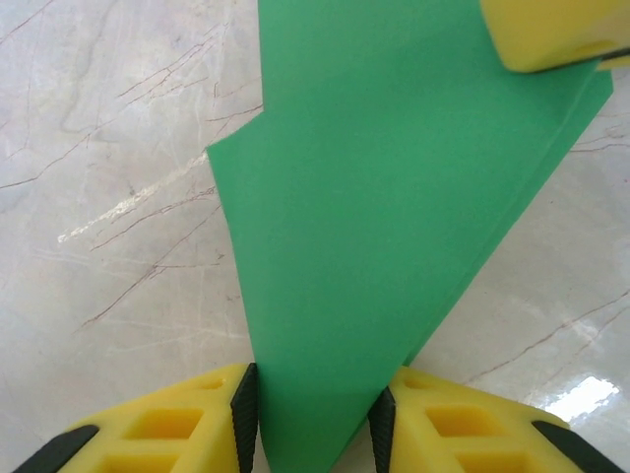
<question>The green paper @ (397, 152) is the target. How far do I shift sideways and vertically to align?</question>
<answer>0.017 m right and 0.053 m up</answer>
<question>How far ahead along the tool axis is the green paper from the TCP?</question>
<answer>0.012 m</answer>
